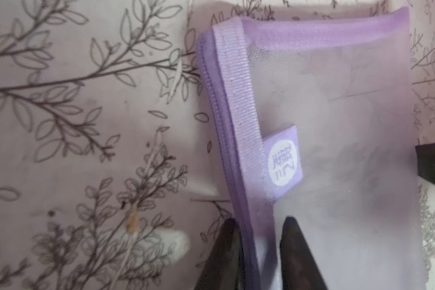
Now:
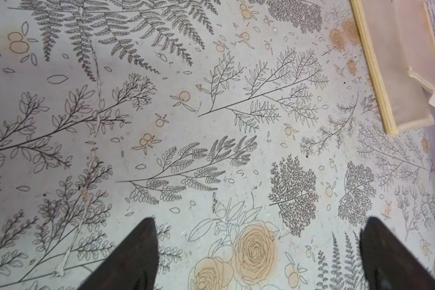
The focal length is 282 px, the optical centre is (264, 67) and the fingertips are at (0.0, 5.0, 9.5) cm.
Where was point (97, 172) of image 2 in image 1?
[160, 177]
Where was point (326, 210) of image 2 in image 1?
out of view
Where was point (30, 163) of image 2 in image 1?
[30, 138]
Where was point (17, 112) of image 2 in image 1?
[16, 12]
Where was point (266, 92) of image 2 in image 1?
[413, 83]
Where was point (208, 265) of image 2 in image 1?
out of view
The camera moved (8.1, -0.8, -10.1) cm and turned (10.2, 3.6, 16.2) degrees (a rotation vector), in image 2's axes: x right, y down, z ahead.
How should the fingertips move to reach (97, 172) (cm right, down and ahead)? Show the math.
Same point in image 1: (160, 177)
Lens distortion: small
Without the rotation = (160, 177) rotated by (-10.2, -3.6, -16.2) degrees = (175, 275)
Parallax in y = 275 - 172 = 103 px
Pixels from centre = 275 - 67 = 208 px
Depth = (focal length * move down - pixels from centre * move ahead) / parallax = (282 * (-0.8) - 208 * (-10.1)) / 103 = (-225.6 - (-2100.8)) / 103 = 1875.2 / 103 = 18.2 cm
Right of the camera: about -10.8 cm
Down from the camera: about 6.3 cm
Offset = (right, down, depth) - fingertips = (-10.8, 6.3, 18.2) - (0.0, 5.0, 9.5) = (-10.8, 1.3, 8.7) cm
Between the fingers? no
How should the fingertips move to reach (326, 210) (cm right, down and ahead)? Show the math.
Same point in image 1: out of view, so can't triangulate
Depth by eye: about 27.1 cm
Right of the camera: about 6.0 cm
Down from the camera: about 12.9 cm
Offset = (right, down, depth) - fingertips = (6.0, 12.9, 27.1) - (0.0, 5.0, 9.5) = (6.0, 7.9, 17.6) cm
Between the fingers? no
